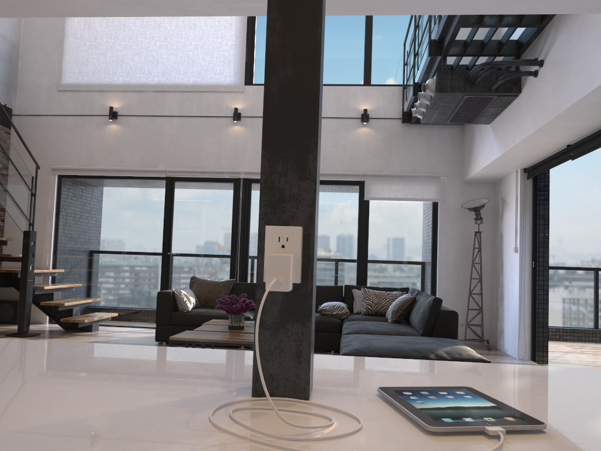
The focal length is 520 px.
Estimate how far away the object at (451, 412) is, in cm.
85.3
